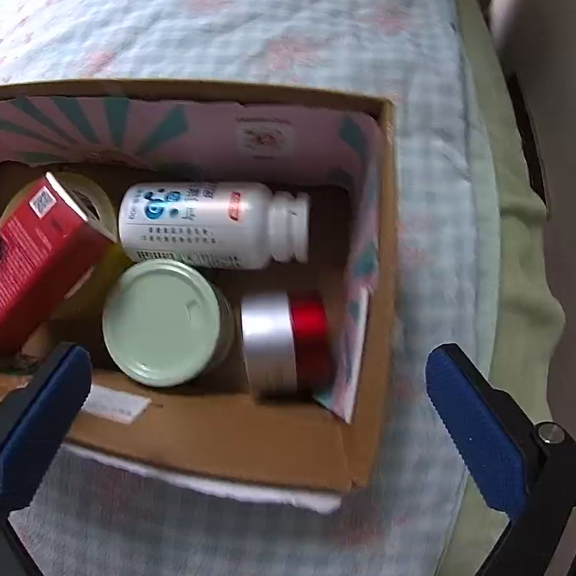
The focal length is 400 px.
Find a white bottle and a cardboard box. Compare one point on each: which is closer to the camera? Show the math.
White bottle: at (214, 226), depth: about 20.6 cm
Cardboard box: at (207, 427), depth: about 16.4 cm
Comparison: 16.4 < 20.6
Answer: cardboard box
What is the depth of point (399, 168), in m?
0.26
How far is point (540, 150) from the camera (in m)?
0.43
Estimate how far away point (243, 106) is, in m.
0.18
